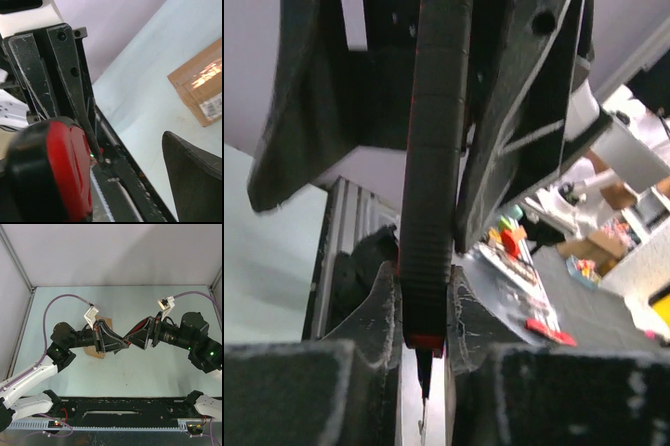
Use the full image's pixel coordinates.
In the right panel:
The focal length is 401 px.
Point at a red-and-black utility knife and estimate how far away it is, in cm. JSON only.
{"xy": [432, 186], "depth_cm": 12.0}
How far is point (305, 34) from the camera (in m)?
0.160
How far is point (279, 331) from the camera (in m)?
0.504
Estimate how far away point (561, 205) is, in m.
1.479
